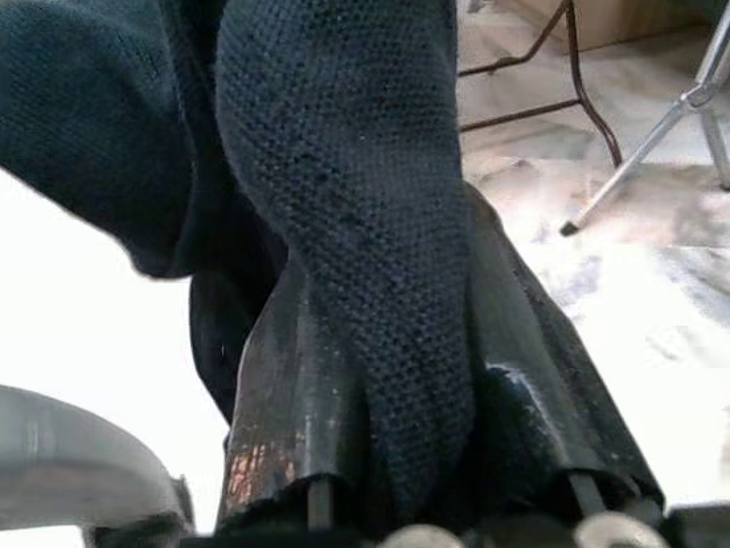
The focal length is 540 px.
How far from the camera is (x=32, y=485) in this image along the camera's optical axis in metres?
0.358

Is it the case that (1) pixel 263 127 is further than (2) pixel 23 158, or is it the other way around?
(2) pixel 23 158

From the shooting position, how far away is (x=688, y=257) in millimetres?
1083

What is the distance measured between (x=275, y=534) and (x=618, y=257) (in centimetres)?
115.2

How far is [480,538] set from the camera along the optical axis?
0.065 m

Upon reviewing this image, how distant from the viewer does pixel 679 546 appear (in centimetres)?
6.5

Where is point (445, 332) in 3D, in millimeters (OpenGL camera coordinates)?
(8, -6, -57)

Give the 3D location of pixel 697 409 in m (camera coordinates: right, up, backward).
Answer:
(0.534, -0.218, -0.876)

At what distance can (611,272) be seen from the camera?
1.063 m

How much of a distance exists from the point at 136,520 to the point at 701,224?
3.881 feet

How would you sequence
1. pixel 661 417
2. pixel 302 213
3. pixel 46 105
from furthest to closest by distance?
1. pixel 661 417
2. pixel 46 105
3. pixel 302 213

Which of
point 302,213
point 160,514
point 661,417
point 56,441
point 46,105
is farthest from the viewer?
point 661,417

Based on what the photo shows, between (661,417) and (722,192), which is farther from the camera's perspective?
(722,192)

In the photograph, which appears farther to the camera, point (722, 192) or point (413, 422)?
point (722, 192)

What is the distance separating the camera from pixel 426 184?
2.39 inches

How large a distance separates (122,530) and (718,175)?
50.68 inches

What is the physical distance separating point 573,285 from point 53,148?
1065 millimetres

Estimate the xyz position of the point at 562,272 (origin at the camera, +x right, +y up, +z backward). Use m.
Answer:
(0.391, 0.004, -1.067)

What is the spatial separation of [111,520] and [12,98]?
46.0 centimetres

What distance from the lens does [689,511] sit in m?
0.068

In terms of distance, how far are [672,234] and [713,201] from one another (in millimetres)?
163

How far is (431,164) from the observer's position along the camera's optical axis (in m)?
0.062

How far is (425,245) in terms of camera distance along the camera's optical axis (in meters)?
0.058
